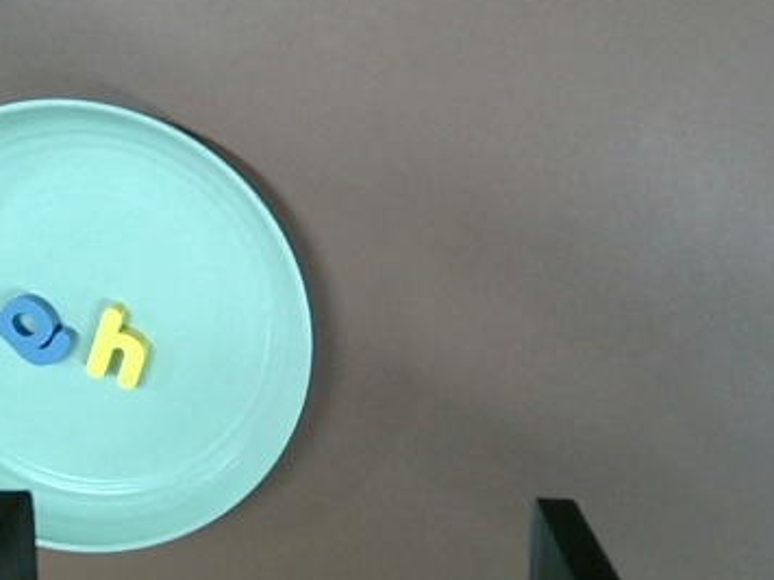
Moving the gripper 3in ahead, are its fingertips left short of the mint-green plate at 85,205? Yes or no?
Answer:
Yes
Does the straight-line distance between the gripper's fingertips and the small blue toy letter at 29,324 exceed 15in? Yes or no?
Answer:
No
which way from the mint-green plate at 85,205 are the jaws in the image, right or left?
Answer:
right
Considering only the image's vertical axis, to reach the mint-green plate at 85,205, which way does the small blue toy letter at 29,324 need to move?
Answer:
up
